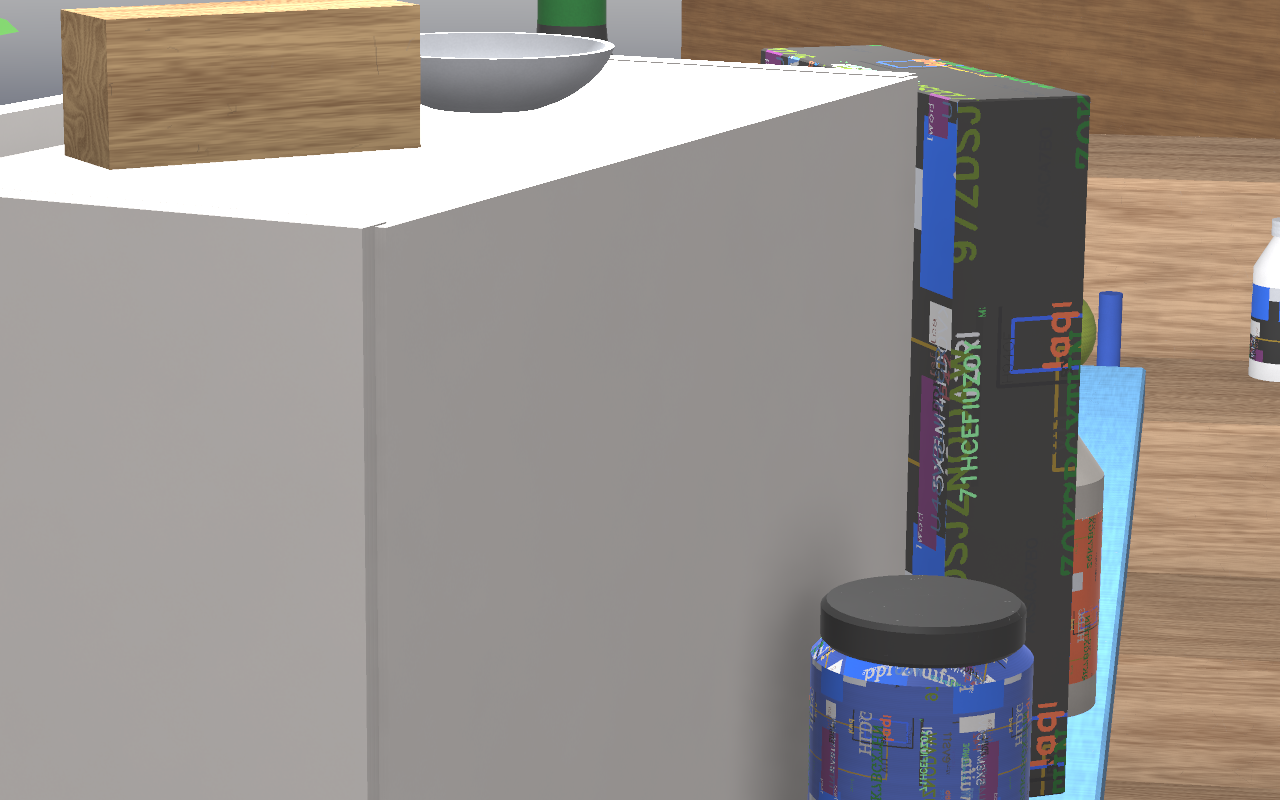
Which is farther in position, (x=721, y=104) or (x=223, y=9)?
(x=721, y=104)

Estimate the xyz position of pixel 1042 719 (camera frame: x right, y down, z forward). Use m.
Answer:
(0.162, 0.129, 1.334)

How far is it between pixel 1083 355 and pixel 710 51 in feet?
13.695

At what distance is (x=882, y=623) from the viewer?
1.152 m

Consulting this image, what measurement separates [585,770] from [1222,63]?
4.848 m

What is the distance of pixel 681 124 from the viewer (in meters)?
1.112

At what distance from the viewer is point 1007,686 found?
115.9 centimetres

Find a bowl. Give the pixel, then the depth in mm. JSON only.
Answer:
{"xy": [505, 75], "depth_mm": 1114}

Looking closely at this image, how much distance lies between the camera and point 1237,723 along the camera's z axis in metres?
2.934

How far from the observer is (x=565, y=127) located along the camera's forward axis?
1.102 meters

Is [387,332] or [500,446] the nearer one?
[387,332]

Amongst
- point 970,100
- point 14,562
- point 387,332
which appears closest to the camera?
point 387,332

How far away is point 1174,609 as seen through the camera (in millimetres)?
2801

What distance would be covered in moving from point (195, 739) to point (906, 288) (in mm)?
418

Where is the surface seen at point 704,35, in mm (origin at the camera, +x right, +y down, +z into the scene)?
(134, -757, 6886)

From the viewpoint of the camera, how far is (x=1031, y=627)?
1.324 m

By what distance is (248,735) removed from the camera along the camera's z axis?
938 millimetres

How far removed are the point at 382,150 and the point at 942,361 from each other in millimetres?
325
